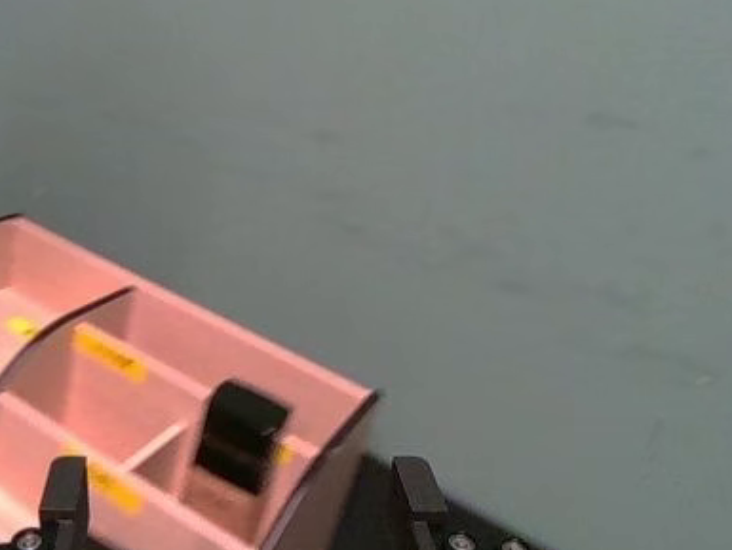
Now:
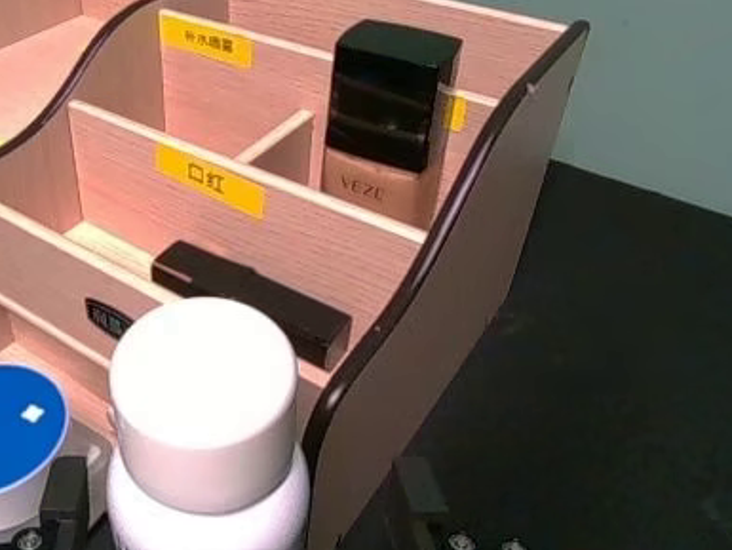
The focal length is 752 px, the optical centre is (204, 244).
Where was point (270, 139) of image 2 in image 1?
[151, 448]
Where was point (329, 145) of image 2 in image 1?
[195, 464]
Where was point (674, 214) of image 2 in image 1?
[449, 515]
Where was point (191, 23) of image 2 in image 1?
[101, 338]
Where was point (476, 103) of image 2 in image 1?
[299, 453]
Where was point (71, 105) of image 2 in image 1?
out of view
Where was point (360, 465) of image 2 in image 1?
out of view
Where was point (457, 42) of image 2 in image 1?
[289, 411]
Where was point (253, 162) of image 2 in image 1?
[136, 468]
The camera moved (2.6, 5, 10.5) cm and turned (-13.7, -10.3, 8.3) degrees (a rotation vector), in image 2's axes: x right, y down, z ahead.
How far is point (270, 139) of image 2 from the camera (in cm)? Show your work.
Same point in image 1: (151, 448)
Lens distortion: small
Corrected for the turn = (151, 448) rotated by (13.7, 10.3, -8.3) degrees = (303, 260)
Disparity in y = 260 - 139 = 121 px
Pixels from centre = 260 - 244 = 16 px
Depth = (focal length * move down - pixels from centre * move ahead) / disparity = (752 * 5 - 16 * 10.5) / 121 = (3760 - 168) / 121 = 3592 / 121 = 29.7 cm
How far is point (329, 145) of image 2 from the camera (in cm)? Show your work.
Same point in image 1: (195, 464)
Lens distortion: small
Corrected for the turn = (195, 464) rotated by (13.7, 10.3, -8.3) degrees = (348, 270)
Disparity in y = 270 - 145 = 125 px
Pixels from centre = 270 - 244 = 26 px
Depth = (focal length * move down - pixels from centre * move ahead) / disparity = (752 * 5 - 26 * 10.5) / 125 = (3760 - 273) / 125 = 3487 / 125 = 27.9 cm
